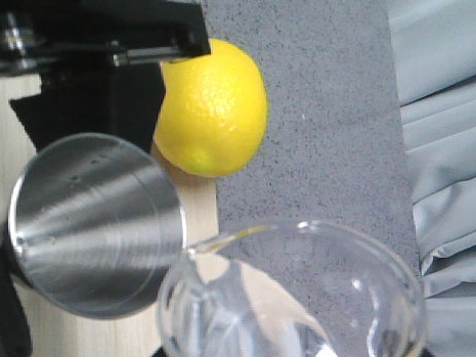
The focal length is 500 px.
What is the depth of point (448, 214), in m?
0.564
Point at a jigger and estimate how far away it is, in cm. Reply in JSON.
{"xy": [94, 229], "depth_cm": 14.0}
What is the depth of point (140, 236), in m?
0.141
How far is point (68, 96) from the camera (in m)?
0.146
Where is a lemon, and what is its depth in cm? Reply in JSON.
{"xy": [210, 130], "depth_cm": 25.3}
